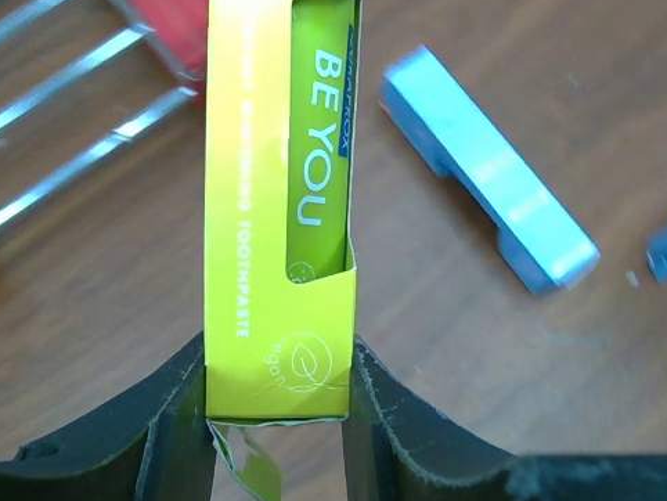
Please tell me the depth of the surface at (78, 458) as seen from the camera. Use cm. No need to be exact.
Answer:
6
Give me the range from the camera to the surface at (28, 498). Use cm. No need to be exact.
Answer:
4
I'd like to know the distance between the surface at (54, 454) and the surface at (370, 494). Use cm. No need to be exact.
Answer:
4
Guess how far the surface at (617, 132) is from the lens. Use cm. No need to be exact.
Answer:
36
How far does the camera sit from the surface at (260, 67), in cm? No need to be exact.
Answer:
12
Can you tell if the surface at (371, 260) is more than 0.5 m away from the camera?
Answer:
no
